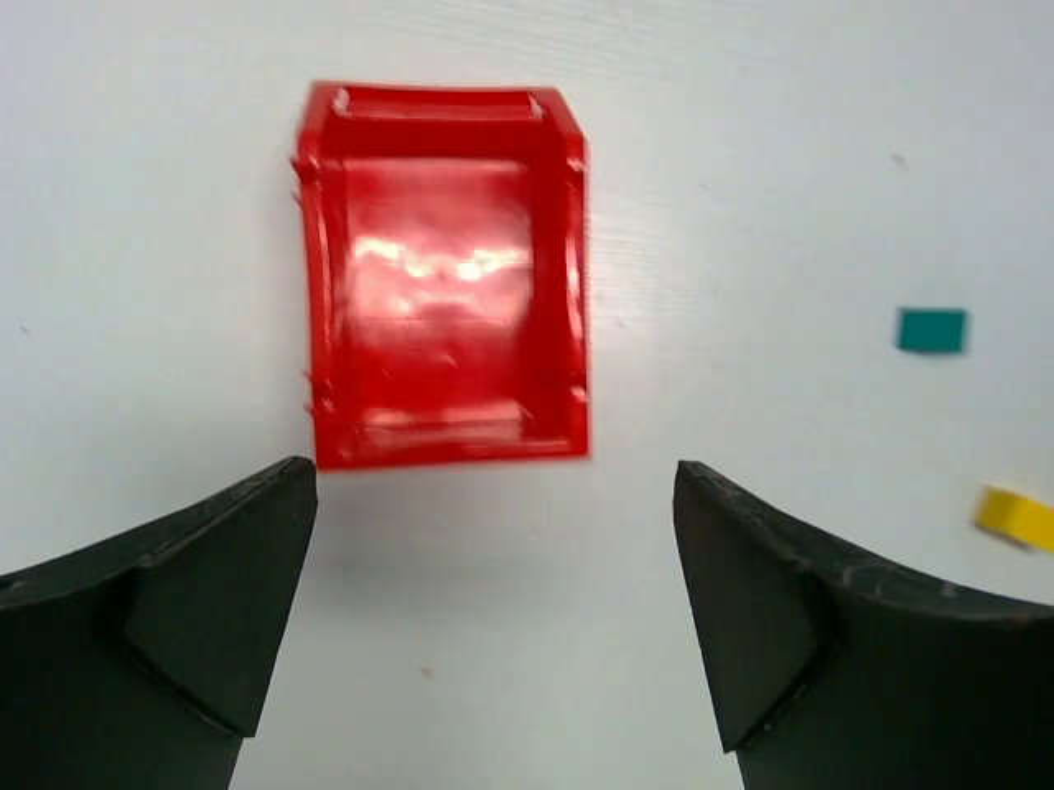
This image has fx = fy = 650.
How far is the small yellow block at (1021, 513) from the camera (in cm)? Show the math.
Real size ≈ 2.6 cm
Endpoints: (1011, 539), (1027, 499)
Size in pixels = √((1027 - 1011)² + (539 - 499)²) = 43 px
Distance from the camera = focal length × real size / size in pixels = 650 × 2.6 / 43 = 39.3 cm
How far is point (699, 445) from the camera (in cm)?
38.1
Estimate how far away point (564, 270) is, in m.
0.290
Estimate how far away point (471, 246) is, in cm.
34.5
